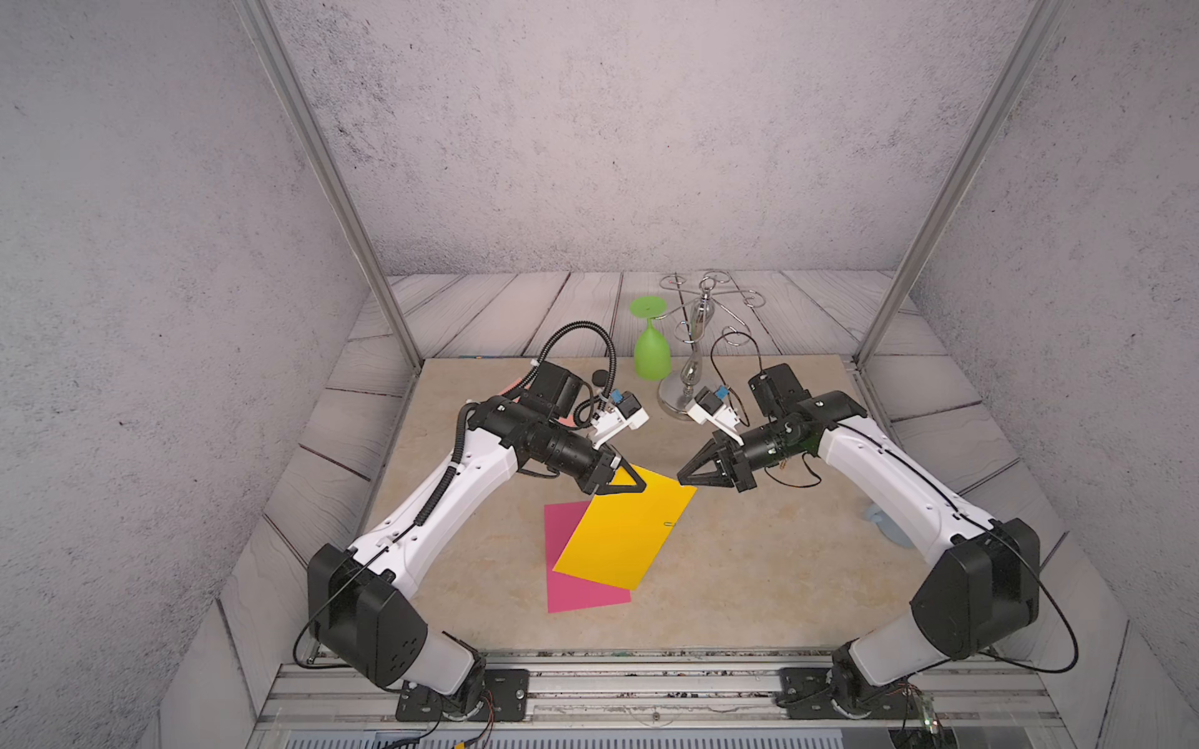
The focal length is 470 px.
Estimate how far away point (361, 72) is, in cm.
78.1
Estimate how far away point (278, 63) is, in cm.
75.1
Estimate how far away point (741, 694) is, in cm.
75.8
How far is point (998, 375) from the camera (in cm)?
83.8
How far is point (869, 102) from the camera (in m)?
0.825
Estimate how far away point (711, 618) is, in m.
0.826
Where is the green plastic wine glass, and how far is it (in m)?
(652, 362), 1.016 m
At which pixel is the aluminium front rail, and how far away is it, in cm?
(651, 696), 75.8 cm
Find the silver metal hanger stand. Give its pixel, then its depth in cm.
(714, 290), 92.5 cm
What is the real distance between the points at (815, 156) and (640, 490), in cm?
71.0
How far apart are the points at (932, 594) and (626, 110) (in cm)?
83.9
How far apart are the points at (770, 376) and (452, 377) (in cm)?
84.1
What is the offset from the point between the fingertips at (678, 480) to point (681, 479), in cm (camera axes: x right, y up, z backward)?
0.4, 0.2, 0.6
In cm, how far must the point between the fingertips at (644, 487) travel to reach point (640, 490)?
1.0
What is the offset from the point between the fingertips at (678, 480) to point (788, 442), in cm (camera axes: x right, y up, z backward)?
13.3, 6.5, 8.7
